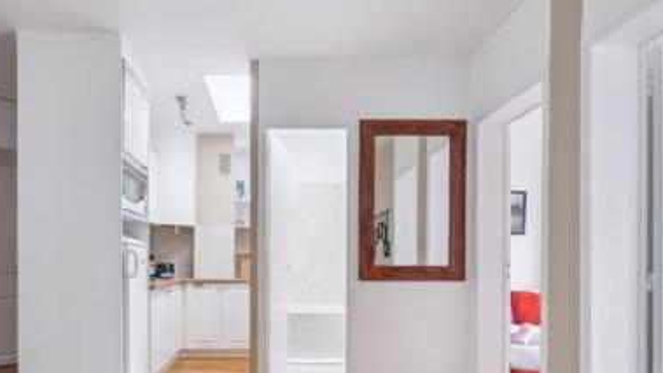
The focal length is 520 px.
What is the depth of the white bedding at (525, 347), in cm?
403.5
